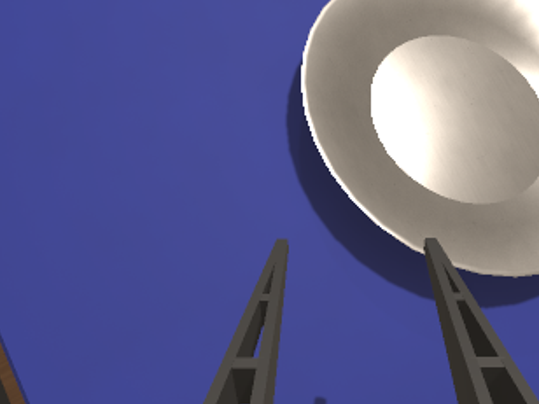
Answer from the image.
In the image from the wrist camera, what shift lines the gripper up on the spot at pixel [109, 280] in centimetres? Digits only. Use signs: + is right and up.
Answer: -11.2, -5.6
Tell the distance of the fingers tips to the plate near [469, 118]. Answer in centimetres. Digits only.
Answer: 16.9
What advance is still needed to bring the fingertips level with the spot at pixel [118, 224] in centimetres? Digits only.
Answer: 6.2
sideways offset the spot at pixel [118, 224] vs gripper
Answer in centimetres. Digits only. Use signs: + is right.
Answer: -11.3
